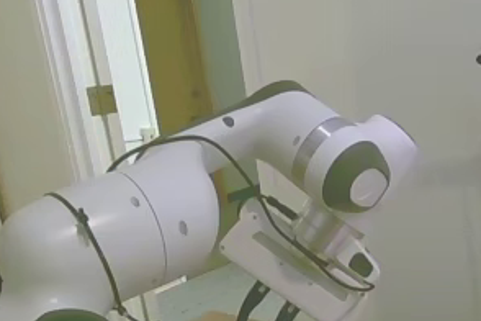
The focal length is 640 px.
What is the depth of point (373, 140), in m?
0.71
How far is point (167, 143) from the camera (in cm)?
61.5
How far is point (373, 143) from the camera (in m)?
0.71
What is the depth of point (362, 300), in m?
0.80
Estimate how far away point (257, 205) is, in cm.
81.4
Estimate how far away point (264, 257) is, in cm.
80.8
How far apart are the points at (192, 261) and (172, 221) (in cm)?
4.5
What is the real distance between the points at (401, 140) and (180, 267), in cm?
33.4
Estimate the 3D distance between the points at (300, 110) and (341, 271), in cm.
20.6
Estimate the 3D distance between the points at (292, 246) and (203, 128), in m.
0.21
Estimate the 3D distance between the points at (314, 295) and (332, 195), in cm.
17.0
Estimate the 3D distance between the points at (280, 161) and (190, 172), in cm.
17.6
